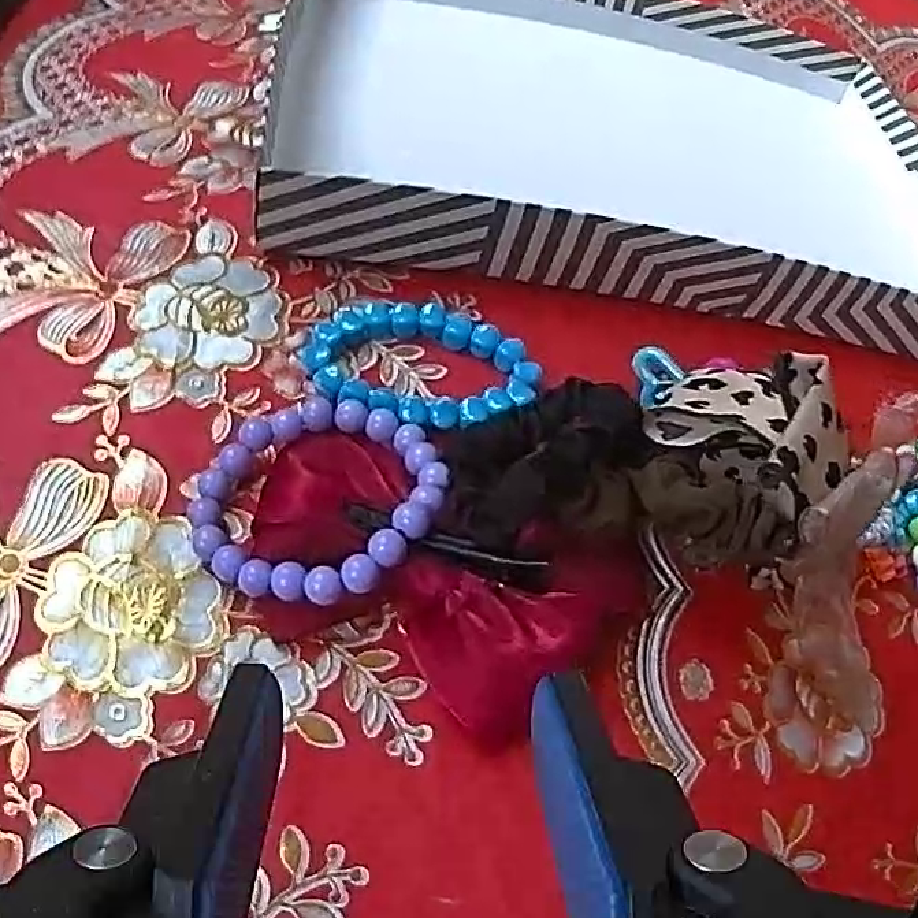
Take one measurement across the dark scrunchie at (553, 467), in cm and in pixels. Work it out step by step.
Actual size ~ 5.3 cm
Edges: (452, 474), (650, 454)
Apparent size = sqrt((650 - 452)**2 + (474 - 454)**2) = 199 px
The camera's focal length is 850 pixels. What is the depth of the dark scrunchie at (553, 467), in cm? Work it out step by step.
Depth = focal length * actual size / apparent size = 850 * 5.3 / 199 = 22.6 cm
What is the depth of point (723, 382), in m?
0.221
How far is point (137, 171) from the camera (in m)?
0.303
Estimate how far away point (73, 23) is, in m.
0.362
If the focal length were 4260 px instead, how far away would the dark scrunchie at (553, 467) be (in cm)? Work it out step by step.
Depth = focal length * actual size / apparent size = 4260 * 5.3 / 199 = 113.5 cm
